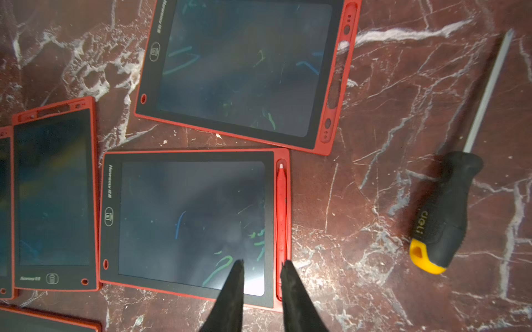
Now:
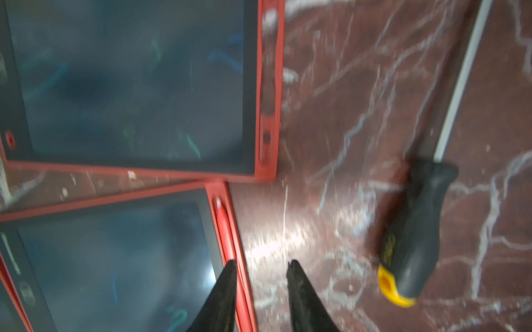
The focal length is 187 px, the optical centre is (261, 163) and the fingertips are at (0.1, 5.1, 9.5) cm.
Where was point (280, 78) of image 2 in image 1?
[344, 83]
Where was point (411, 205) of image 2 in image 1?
[443, 186]
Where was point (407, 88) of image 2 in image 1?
[441, 103]
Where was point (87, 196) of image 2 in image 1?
[180, 147]
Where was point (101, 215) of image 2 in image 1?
[187, 163]
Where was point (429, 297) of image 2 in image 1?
[456, 289]
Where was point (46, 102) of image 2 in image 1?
[177, 78]
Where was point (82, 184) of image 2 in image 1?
[179, 139]
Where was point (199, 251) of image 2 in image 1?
[256, 204]
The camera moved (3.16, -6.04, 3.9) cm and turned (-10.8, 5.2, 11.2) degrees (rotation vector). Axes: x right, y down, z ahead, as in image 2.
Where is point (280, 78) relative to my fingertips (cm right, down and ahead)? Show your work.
Same point in image 1: (344, 83)
Lens distortion: small
With the camera's turn undone = (344, 83) rotated by (10.8, -5.2, -11.2) degrees = (311, 26)
Shift in y = 26 - 78 = -52 px
Pixels from centre = 26 - 163 = -137 px
Depth = (focal length * move down - pixels from centre * move ahead) / shift = (187 * (-6.04) - (-137) * 3.9) / (-52) = (-1129.48 - (-534.3)) / (-52) = -595.18 / (-52) = 11.4 cm
Right of the camera: about 1.1 cm
Down from the camera: about -4.8 cm
Offset = (right, down, depth) - fingertips = (1.1, -4.8, 11.4) - (0.1, 5.1, 9.5) = (1.0, -9.9, 1.9) cm
Would the fingertips close on that exact spot? no
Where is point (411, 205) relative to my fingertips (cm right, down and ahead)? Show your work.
Same point in image 1: (443, 186)
Lens distortion: small
With the camera's turn undone = (443, 186) rotated by (10.8, -5.2, -11.2) degrees = (412, 119)
Shift in y = 119 - 205 = -86 px
Pixels from centre = 119 - 163 = -44 px
Depth = (focal length * move down - pixels from centre * move ahead) / shift = (187 * (-6.04) - (-44) * 3.9) / (-86) = (-1129.48 - (-171.6)) / (-86) = -957.88 / (-86) = 11.1 cm
Right of the camera = (x - centre x) * depth / focal length = (411 - 261) * 11.1 / 187 = 8.9 cm
Down from the camera = (y - centre y) * depth / focal length = (205 - 163) * 11.1 / 187 = 2.5 cm
Offset = (right, down, depth) - fingertips = (8.9, 2.5, 11.1) - (0.1, 5.1, 9.5) = (8.8, -2.6, 1.6) cm
Would the fingertips close on that exact spot? no
